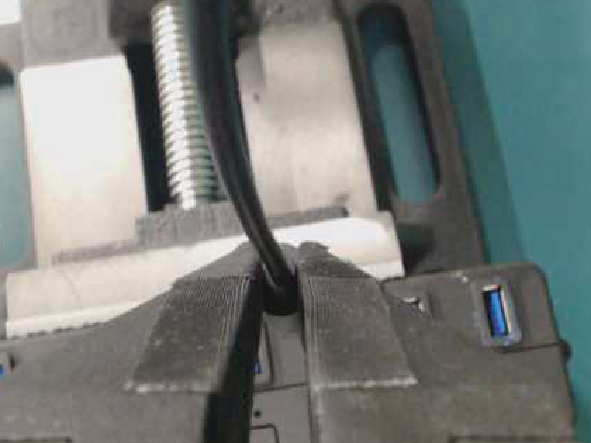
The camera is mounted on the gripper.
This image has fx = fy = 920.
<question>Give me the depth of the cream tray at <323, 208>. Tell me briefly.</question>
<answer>This photo doesn't show any cream tray.</answer>
<question>Estimate the camera's range to the surface at <142, 134>. Tell me briefly.</question>
<answer>It's 27.8 cm away.</answer>
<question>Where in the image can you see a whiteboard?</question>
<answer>I can't answer that: there isn't a whiteboard in the photo.</answer>
